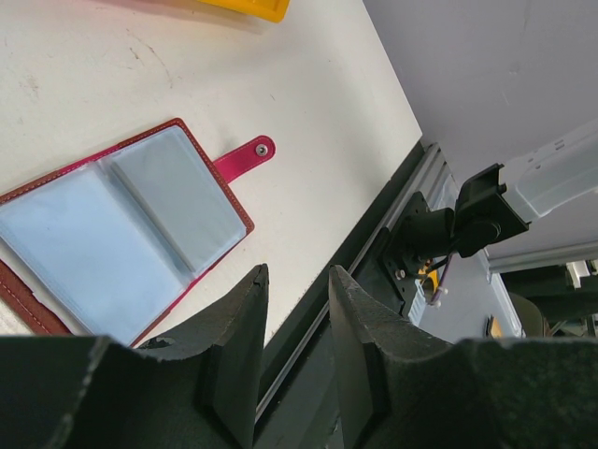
Q: left or right of the jaws: the card holder at pixel x=119, y=233
A: Left
Q: How much farther forward along the gripper's axis is the card holder at pixel x=119, y=233 than the fingertips?
A: 5.2 centimeters
